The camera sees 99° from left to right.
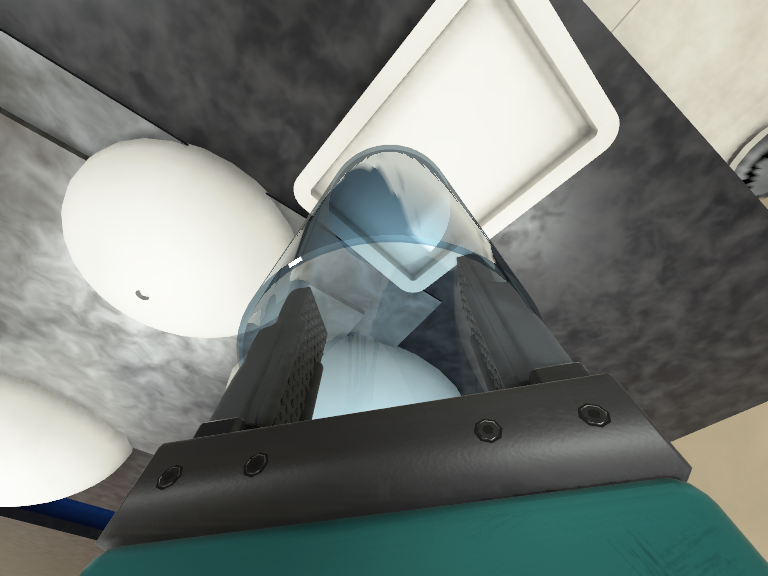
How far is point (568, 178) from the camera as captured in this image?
429 millimetres

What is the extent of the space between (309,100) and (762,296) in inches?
30.86

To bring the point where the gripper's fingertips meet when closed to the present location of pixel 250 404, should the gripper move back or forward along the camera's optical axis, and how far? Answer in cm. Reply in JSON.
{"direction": "back", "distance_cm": 6.3}

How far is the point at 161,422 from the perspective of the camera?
0.848m

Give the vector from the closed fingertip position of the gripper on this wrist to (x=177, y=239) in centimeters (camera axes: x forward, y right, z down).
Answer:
(25.7, -26.2, -6.6)

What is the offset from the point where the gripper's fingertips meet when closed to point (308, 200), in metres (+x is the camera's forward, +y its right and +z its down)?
(0.315, -0.110, -0.130)

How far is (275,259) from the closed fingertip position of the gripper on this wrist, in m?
0.374

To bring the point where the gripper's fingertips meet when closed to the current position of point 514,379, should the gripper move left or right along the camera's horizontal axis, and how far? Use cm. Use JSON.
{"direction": "right", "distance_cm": 3.0}

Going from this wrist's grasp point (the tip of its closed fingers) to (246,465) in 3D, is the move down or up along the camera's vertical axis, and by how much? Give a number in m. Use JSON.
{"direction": "down", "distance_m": 0.029}

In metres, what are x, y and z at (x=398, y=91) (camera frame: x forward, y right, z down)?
(0.405, 0.018, -0.244)

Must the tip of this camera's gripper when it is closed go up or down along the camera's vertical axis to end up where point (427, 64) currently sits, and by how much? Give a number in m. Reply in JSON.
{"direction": "up", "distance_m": 0.270}

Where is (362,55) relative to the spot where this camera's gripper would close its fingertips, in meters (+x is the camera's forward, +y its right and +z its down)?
(0.238, -0.028, -0.283)

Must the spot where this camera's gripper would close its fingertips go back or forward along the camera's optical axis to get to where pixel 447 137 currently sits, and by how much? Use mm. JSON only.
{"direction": "forward", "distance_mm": 278}

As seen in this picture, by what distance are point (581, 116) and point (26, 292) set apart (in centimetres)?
97.0

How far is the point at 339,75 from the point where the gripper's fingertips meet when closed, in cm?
37.1

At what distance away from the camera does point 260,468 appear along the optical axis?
6.0 centimetres

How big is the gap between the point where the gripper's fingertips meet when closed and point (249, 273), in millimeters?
364

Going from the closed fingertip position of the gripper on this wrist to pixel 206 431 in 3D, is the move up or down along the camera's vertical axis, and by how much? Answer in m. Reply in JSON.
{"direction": "down", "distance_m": 0.032}

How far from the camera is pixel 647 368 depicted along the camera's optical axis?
2.159ft

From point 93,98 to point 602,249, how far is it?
756 mm
